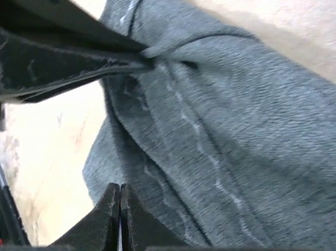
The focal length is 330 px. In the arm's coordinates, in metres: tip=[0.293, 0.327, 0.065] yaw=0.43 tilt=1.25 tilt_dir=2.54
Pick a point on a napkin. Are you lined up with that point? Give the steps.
Napkin: at (280, 165)
Where the gripper would land if lowered straight down: (182, 186)
Offset right in the picture ~ 0.053 m
Offset up in the picture ~ 0.010 m
Picture right, in the arm's axes = (cos(yaw), sin(yaw)) = (cos(0.43), sin(0.43)) = (0.909, 0.417)
Picture up, in the arm's axes = (-sin(yaw), cos(yaw)) = (-0.417, 0.909)
Move = offset right * picture right + offset up * picture up = 0.053 * (0.909, 0.417) + 0.010 * (-0.417, 0.909) = (0.044, 0.031) m
Target = tip + move = (0.293, 0.327) + (0.044, 0.031) = (0.337, 0.358) m
Distance to move = sqrt(0.044**2 + 0.031**2) = 0.054 m
Lined up (within 0.02 m)? 0.054 >= 0.02, so no
